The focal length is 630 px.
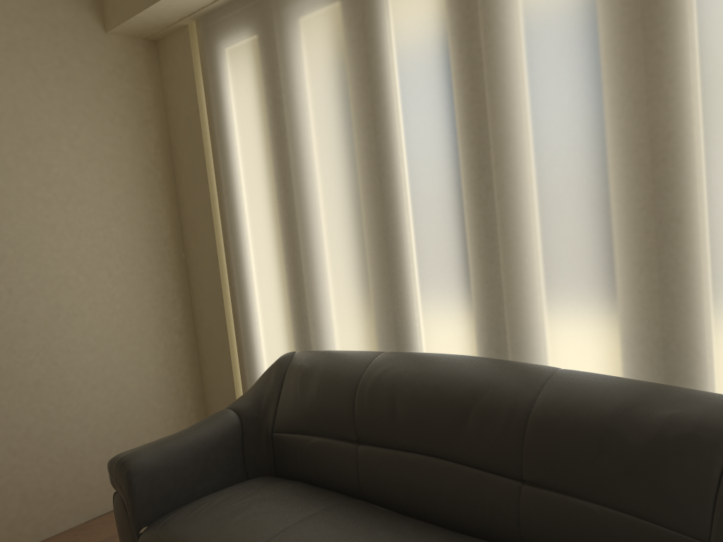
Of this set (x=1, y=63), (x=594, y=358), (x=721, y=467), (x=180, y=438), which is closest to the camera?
(x=721, y=467)

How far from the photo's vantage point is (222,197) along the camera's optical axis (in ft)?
11.2

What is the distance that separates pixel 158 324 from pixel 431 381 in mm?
2067

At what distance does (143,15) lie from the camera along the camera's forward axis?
3230 mm

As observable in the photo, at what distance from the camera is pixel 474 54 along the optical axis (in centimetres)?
225

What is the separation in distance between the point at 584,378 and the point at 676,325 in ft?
1.10

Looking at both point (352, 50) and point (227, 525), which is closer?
point (227, 525)

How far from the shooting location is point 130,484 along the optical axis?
2.33 metres

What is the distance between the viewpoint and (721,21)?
5.66 ft

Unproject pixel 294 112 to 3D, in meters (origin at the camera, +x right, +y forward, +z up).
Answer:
(-0.32, 2.93, 0.74)

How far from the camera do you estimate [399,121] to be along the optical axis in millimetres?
2524

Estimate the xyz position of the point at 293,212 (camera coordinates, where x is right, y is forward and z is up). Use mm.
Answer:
(-330, 3035, 282)

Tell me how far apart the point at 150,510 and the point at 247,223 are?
1.49 meters

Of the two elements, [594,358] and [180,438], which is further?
[180,438]

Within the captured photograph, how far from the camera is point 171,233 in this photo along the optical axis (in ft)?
12.2

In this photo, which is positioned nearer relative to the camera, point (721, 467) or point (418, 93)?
point (721, 467)

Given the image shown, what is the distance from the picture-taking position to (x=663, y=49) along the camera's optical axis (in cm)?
184

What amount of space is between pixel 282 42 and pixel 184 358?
1.94 metres

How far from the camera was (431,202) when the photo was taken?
2.47 m

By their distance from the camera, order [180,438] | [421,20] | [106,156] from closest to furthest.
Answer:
[421,20] < [180,438] < [106,156]

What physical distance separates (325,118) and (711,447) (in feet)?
6.44

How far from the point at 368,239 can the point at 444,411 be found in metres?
0.93

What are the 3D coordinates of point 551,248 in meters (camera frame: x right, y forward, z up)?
(0.66, 2.16, 0.08)
